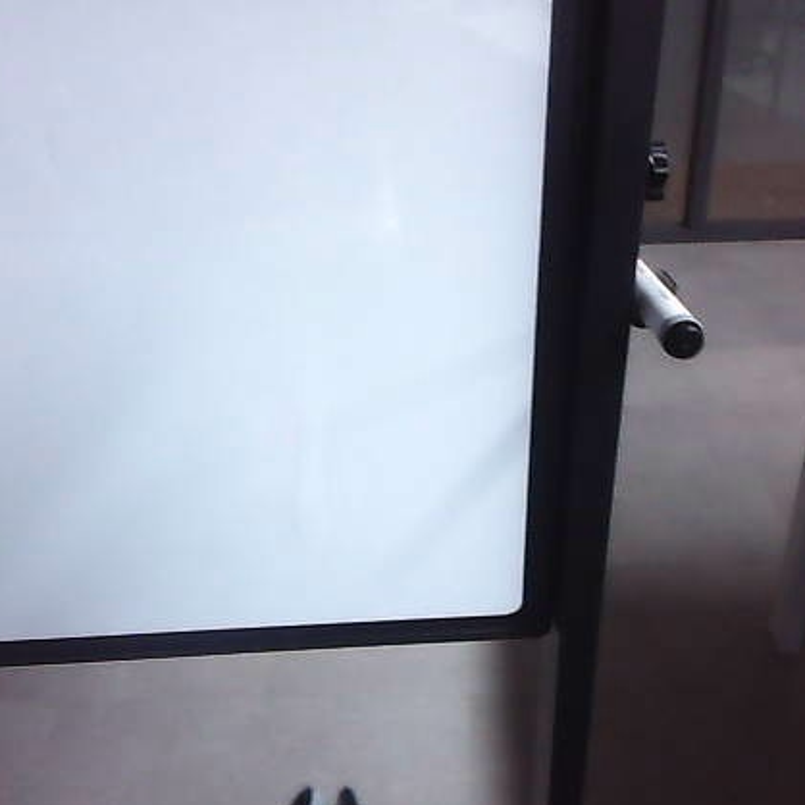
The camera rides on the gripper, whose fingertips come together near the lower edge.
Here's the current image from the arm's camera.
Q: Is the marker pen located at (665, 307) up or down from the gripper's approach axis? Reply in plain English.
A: In the end effector's frame, the vertical direction toward the marker pen located at (665, 307) is down.
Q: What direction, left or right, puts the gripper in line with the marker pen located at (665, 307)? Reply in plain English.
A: In the photo, the marker pen located at (665, 307) is found to the right of the gripper.
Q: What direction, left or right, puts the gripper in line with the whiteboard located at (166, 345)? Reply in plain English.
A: In the photo, the whiteboard located at (166, 345) is found to the left of the gripper.
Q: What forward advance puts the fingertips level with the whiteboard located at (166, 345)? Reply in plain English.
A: To be level with the whiteboard located at (166, 345), the gripper must still advance 27.5 centimeters.
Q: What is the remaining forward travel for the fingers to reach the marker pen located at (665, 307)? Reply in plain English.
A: For the fingertips to be even with the marker pen located at (665, 307), the arm must advance 28.0 centimeters.
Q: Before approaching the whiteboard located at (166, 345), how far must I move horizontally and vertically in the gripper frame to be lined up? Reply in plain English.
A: Aligning the claw with the whiteboard located at (166, 345) in gripper coordinates takes 9.9 centimeters left and 7.0 centimeters down.
